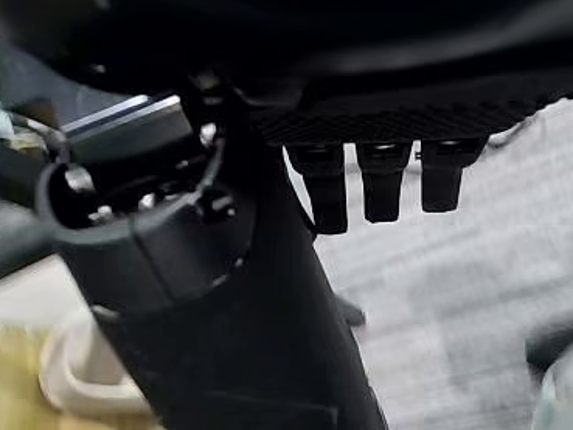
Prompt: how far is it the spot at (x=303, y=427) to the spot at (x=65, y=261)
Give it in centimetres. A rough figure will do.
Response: About 5 cm apart.

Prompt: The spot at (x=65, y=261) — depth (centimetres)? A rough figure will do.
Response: Roughly 6 cm from the viewpoint.

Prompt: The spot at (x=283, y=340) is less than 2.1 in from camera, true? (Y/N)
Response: N.

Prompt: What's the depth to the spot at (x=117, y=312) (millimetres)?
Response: I'd estimate 64 mm.

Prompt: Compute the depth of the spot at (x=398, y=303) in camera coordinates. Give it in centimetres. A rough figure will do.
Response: It's roughly 69 cm from the lens.

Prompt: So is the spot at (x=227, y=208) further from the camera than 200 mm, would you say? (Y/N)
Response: N.

